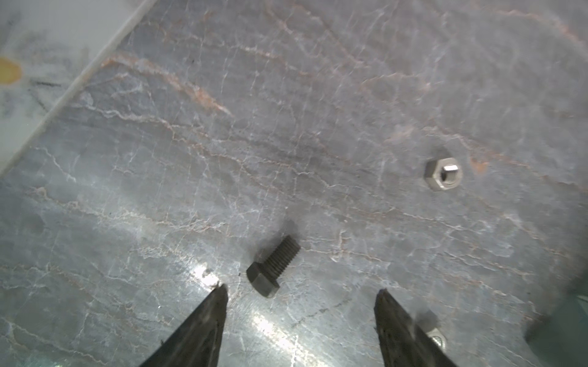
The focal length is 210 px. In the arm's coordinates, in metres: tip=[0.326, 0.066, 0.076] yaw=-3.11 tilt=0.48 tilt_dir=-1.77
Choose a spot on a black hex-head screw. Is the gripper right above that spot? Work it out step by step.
Black hex-head screw: pixel (264, 272)
Where the gripper would land: (289, 255)
Offset right in the image ≈ -0.018 m
Offset up in the image ≈ -0.009 m
Image right, in the arm's axes = (cos(yaw), sin(yaw)) = (cos(-3.11), sin(-3.11)) = (-1.000, -0.032)
Image up, in the arm's axes = (-sin(yaw), cos(yaw)) = (0.032, -1.000)
Move = offset right × image right + offset up × image up = -0.018 × (-1.000, -0.032) + (-0.009) × (0.032, -1.000) = (0.018, 0.010) m
New position = tip + move = (0.326, 0.066) + (0.018, 0.010) = (0.344, 0.076) m
Length of the move = √(0.018² + 0.010²) = 0.021 m
Lined up (within 0.02 m)? 0.021 ≥ 0.02, so no
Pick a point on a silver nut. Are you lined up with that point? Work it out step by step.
Silver nut: pixel (444, 175)
Where the gripper would land: (289, 255)
Offset right in the image ≈ 0.128 m
Offset up in the image ≈ 0.056 m
Image right, in the arm's axes = (cos(yaw), sin(yaw)) = (cos(-3.11), sin(-3.11)) = (-1.000, -0.032)
Image up, in the arm's axes = (-sin(yaw), cos(yaw)) = (0.032, -1.000)
Move = offset right × image right + offset up × image up = 0.128 × (-1.000, -0.032) + 0.056 × (0.032, -1.000) = (-0.126, -0.060) m
New position = tip + move = (0.326, 0.066) + (-0.126, -0.060) = (0.200, 0.006) m
Length of the move = √((-0.126)² + (-0.060)²) = 0.140 m
Lined up (within 0.02 m)? 0.140 ≥ 0.02, so no
